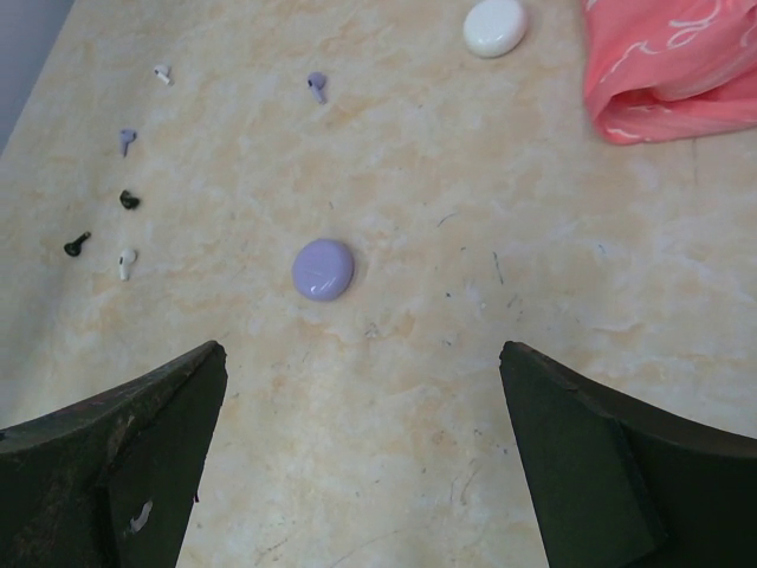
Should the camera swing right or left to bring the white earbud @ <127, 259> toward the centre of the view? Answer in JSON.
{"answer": "left"}
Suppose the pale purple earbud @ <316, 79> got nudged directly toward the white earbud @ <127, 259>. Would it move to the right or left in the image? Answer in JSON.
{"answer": "left"}
